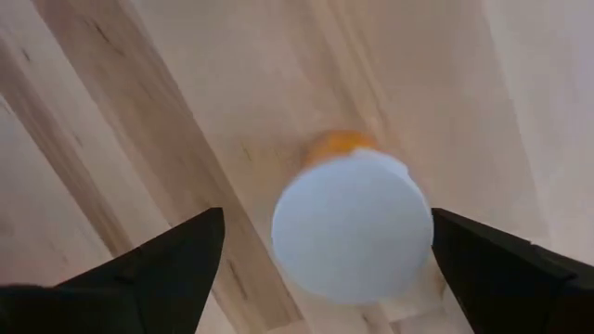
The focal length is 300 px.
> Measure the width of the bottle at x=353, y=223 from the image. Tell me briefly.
Probably around 43 millimetres.
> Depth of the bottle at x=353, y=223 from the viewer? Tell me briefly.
Approximately 81 millimetres.
